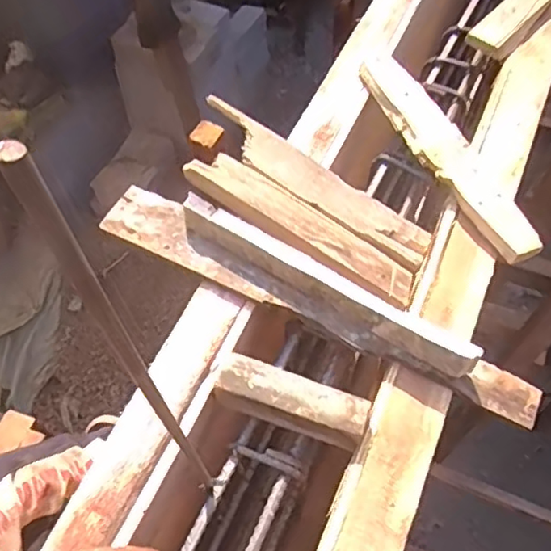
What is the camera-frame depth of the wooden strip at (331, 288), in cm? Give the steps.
Opposite edges: (185, 213), (473, 369)
Actual span parallel to the image plane ≈ 34.1 cm
Span in pixels = √((473 - 185)² + (369 - 213)²) = 328 px
Focal length ≈ 580 px
Depth = focal length · actual span / span in pixels = 580 · 34.1 / 328 = 60.3 cm
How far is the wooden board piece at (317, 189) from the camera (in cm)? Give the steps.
Opposite edges: (207, 102), (428, 247)
Actual span parallel to the image plane ≈ 31.4 cm
Span in pixels = √((428 - 207)² + (247 - 102)²) = 264 px
Depth = focal length · actual span / span in pixels = 580 · 31.4 / 264 = 69.0 cm
